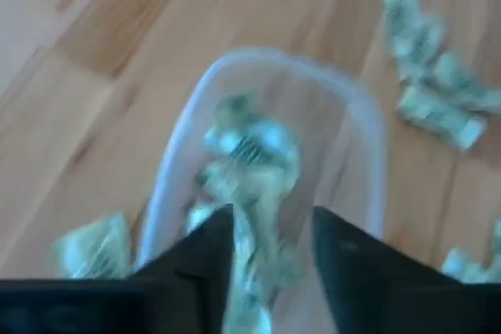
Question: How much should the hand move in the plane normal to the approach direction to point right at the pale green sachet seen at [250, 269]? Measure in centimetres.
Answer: 1.0 to the left, then 4.7 down

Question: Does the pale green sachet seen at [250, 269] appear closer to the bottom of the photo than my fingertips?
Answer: yes

